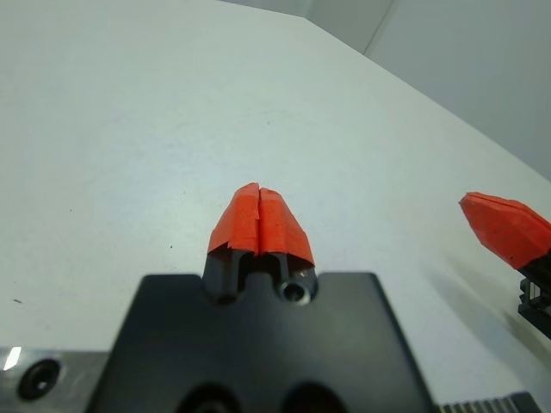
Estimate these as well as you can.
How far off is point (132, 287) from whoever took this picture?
Point (132, 287) appears at a camera distance of 0.115m.
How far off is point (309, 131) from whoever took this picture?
Point (309, 131) appears at a camera distance of 0.265m.
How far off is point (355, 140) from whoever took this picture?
Point (355, 140) appears at a camera distance of 0.291m.
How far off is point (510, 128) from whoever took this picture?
Point (510, 128) appears at a camera distance of 0.551m.
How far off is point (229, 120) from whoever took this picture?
Point (229, 120) appears at a camera distance of 0.223m.
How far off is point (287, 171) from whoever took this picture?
Point (287, 171) appears at a camera distance of 0.209m.
